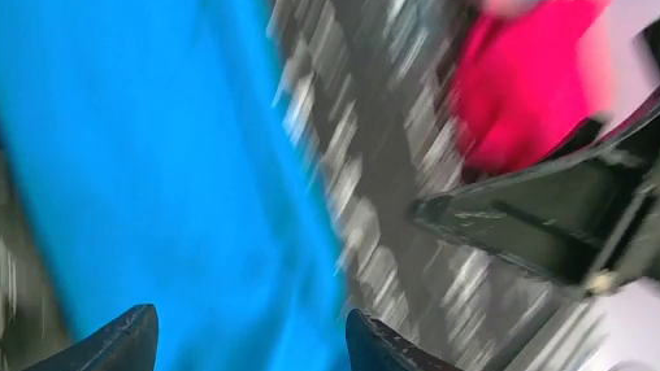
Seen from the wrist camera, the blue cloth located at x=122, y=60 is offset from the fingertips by 6.2cm left.
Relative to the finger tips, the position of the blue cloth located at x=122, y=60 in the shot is higher.
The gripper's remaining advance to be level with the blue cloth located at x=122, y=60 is 13.9cm.
